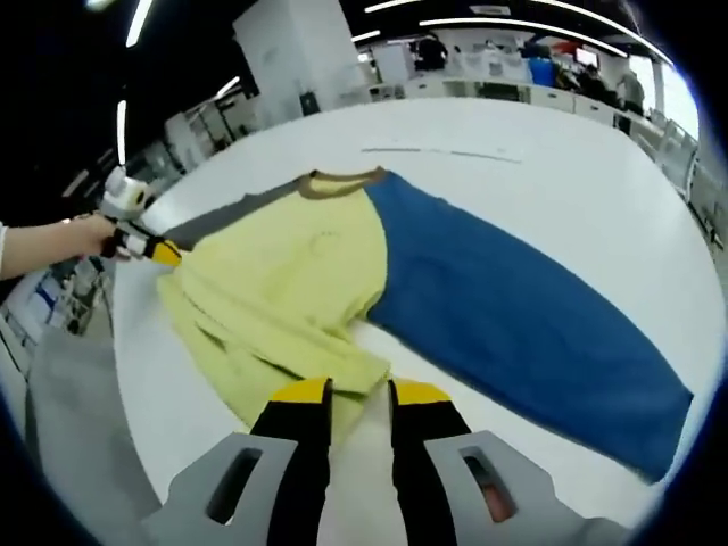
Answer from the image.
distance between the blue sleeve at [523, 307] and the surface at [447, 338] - 5.8 cm
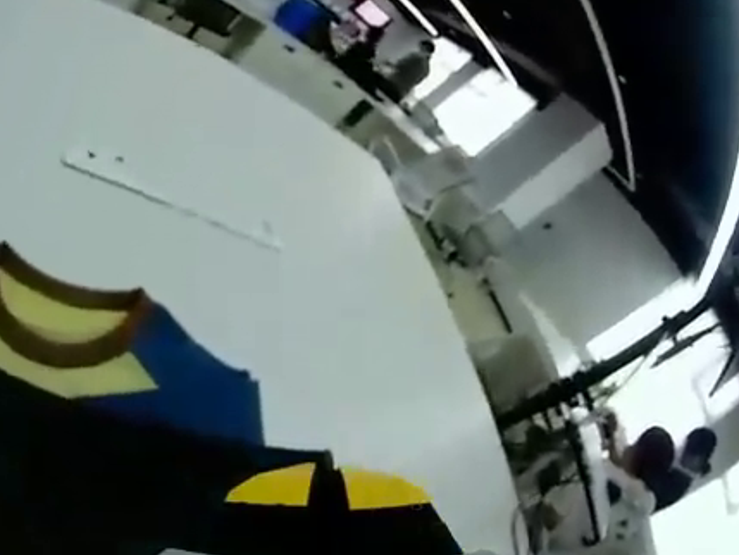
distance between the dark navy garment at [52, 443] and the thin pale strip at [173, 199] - 27.8 cm
